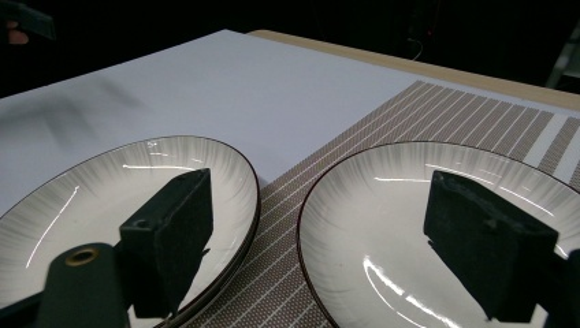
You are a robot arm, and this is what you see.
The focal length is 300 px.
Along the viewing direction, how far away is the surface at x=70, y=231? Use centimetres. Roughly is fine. Roughly 22 centimetres.
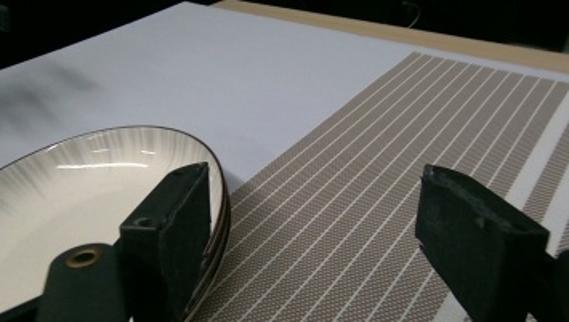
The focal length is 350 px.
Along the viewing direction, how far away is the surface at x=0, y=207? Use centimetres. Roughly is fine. Roughly 23 centimetres.
